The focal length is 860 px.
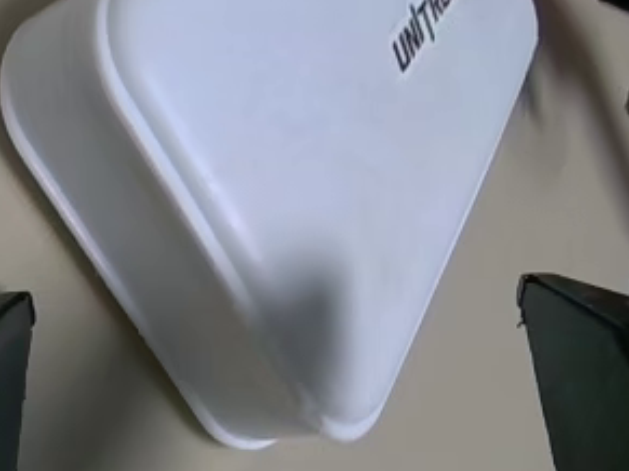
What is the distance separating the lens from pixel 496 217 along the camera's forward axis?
295mm

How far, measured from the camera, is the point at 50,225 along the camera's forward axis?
0.135 metres

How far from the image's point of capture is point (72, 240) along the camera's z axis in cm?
13.9

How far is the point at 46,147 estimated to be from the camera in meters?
0.130

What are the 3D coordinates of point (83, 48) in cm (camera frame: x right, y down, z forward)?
(-3.4, -2.7, 12.3)

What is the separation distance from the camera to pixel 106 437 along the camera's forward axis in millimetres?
134

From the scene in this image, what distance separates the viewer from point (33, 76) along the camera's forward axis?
12.7 centimetres

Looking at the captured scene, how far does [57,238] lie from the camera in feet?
0.447

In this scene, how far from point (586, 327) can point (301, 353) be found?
5.0 cm

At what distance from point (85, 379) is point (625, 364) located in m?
0.080

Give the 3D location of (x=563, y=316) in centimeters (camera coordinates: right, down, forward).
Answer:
(3.2, 1.1, 11.6)

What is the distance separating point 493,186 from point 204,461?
17.8 cm

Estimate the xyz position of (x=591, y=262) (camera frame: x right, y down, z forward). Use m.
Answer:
(0.116, 0.012, 0.375)

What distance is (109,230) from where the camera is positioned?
0.135 metres

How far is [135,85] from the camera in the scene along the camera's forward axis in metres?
0.123
